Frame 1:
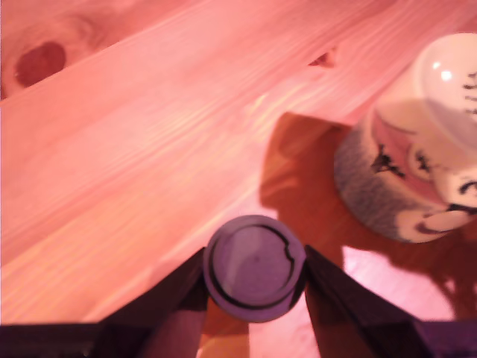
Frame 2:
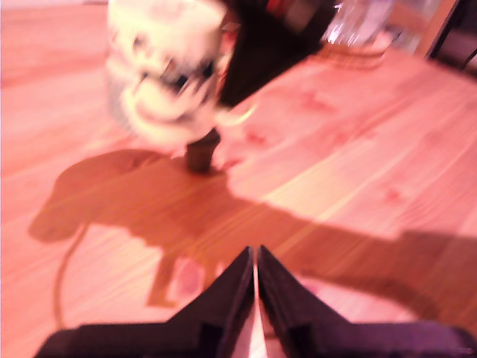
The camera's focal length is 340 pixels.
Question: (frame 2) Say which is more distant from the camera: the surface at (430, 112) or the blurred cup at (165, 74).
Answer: surface at (430, 112)

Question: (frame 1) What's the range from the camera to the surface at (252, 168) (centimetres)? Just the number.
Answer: 20.9

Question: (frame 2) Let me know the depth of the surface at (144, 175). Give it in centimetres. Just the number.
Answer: 30.9

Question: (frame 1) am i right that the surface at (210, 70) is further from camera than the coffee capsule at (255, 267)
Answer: yes

